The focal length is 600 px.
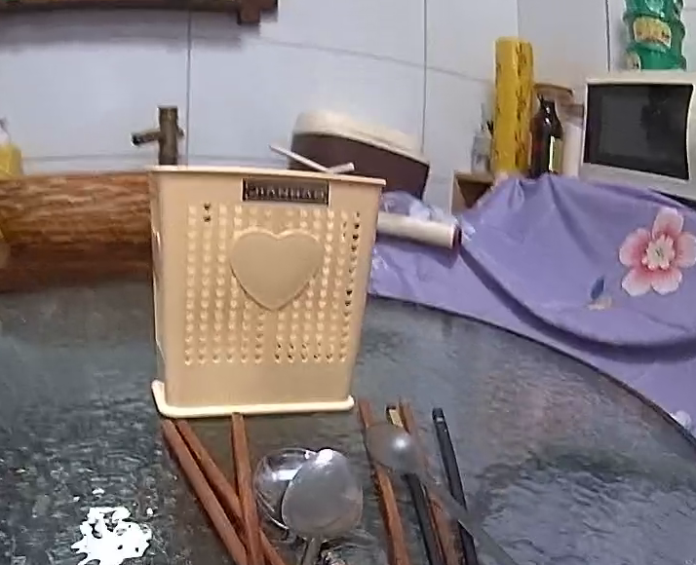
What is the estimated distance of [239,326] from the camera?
1.190 feet

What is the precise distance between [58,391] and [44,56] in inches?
44.19

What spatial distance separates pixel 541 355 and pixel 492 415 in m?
0.228

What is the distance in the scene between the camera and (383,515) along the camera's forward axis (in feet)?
0.905

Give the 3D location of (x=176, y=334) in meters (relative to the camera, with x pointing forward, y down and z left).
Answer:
(0.348, 0.030, 0.102)

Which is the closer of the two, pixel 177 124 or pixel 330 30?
pixel 177 124

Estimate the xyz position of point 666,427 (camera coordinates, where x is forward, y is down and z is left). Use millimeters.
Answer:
(480, 105, -296)

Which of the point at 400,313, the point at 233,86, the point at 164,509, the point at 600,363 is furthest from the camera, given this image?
the point at 233,86

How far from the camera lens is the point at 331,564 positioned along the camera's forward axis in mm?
220

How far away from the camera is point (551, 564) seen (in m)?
0.258

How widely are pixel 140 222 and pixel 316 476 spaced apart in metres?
0.791

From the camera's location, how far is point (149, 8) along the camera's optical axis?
1235 mm

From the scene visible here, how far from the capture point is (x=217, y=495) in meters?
0.270

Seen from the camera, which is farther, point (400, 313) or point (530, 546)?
point (400, 313)

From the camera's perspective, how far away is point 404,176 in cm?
129.1

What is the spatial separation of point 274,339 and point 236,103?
112.1 cm

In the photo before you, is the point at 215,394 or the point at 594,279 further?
the point at 594,279

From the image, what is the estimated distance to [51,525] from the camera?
0.743ft

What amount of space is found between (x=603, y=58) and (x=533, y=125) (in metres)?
0.266

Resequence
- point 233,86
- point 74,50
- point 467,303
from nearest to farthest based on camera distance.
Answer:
point 467,303, point 74,50, point 233,86

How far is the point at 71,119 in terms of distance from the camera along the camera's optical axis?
1.242 m

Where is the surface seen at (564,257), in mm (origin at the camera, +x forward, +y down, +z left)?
(1086, -65, -412)

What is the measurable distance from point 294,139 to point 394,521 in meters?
1.133
